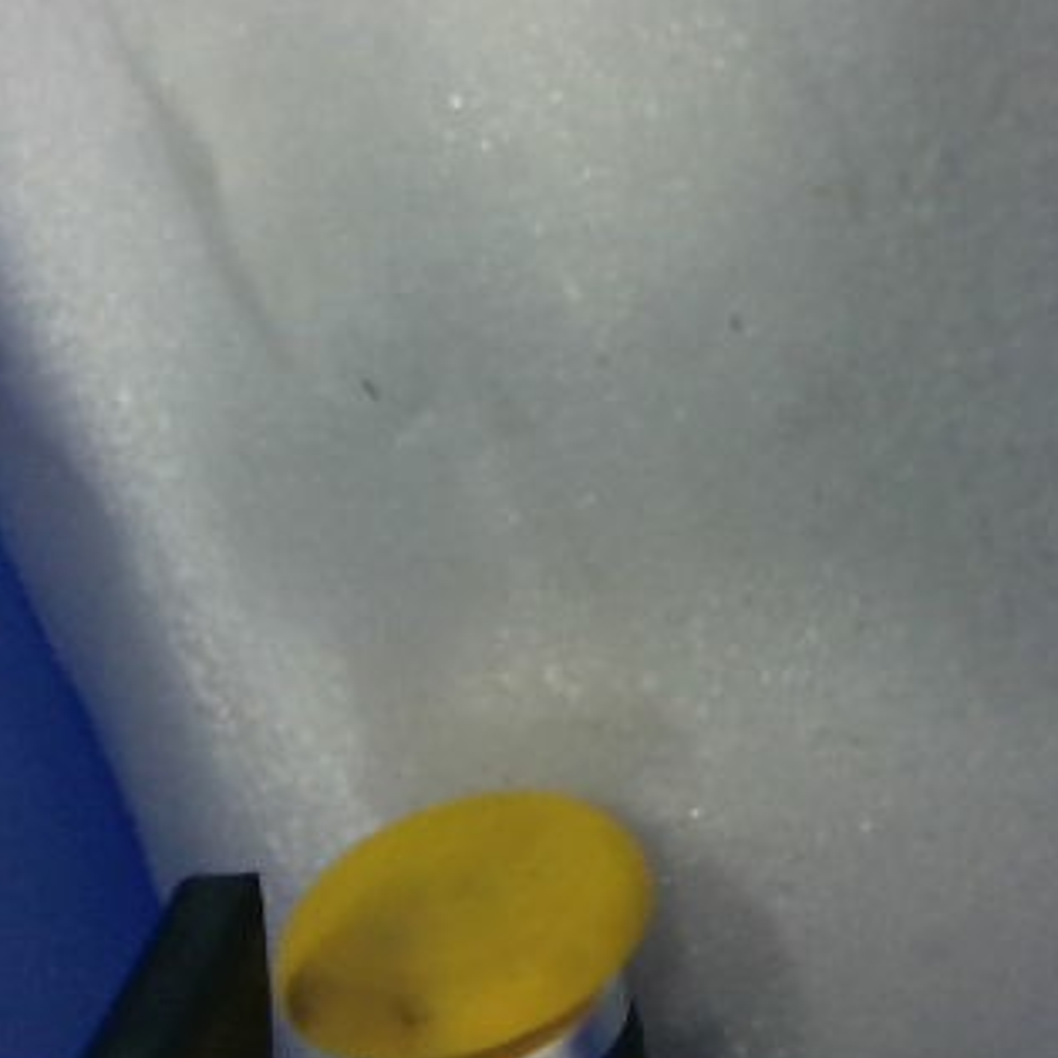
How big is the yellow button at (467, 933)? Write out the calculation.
Real size: about 4.1 cm
Edge pixels: (302, 1033), (631, 835)
Apparent size = sqrt((631 - 302)^2 + (1033 - 835)^2) = 384 px
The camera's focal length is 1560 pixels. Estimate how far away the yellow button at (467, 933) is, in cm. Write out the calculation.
Depth = focal length * real size / apparent size = 1560 * 4.1 / 384 = 16.7 cm
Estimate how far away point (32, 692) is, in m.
0.18
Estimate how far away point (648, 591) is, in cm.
17.2
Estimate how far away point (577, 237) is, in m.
0.17
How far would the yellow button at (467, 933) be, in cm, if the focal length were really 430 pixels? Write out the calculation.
Depth = focal length * real size / apparent size = 430 * 4.1 / 384 = 4.6 cm
